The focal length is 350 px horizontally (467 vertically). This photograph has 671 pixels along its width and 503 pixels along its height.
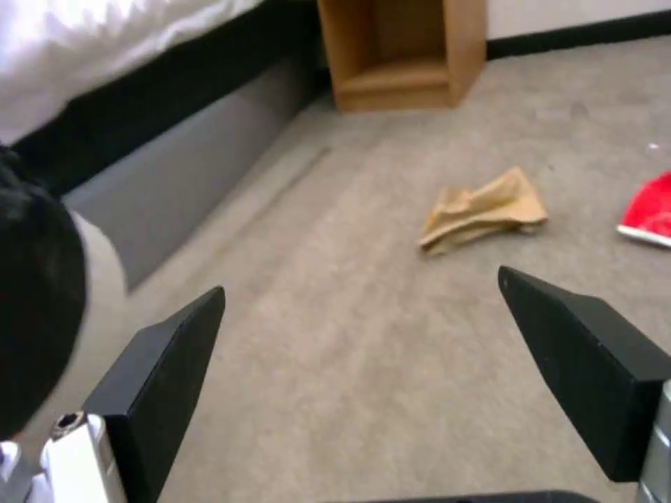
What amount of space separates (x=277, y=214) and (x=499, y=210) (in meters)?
0.459

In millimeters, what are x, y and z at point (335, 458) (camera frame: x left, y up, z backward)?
(0, -167, -362)

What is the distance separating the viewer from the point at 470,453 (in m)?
0.330

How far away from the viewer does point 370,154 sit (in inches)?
33.74

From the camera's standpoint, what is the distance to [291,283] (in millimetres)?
589

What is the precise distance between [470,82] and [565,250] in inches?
24.65

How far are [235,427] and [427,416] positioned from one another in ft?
0.754

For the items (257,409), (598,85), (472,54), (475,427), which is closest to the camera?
(475,427)

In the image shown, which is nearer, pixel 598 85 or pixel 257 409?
pixel 257 409

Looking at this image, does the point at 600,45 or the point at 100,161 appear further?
the point at 600,45

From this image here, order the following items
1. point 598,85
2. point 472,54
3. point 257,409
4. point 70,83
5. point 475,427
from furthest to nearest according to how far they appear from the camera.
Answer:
point 472,54
point 598,85
point 70,83
point 257,409
point 475,427

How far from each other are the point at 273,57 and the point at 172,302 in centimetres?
63.7

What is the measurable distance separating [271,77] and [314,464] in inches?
37.10

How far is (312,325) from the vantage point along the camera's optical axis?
0.506 m

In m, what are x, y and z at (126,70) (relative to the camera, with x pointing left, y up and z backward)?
(0.407, 0.260, -0.668)

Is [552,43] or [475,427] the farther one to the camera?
[552,43]

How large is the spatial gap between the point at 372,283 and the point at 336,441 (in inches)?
8.02

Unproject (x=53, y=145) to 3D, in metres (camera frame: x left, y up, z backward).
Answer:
(0.499, 0.136, -0.605)

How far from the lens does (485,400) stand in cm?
36.0

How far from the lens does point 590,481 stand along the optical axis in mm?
288

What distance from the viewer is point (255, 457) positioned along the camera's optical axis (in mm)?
387

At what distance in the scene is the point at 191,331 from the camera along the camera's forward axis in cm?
10.5

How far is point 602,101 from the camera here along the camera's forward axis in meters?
0.723
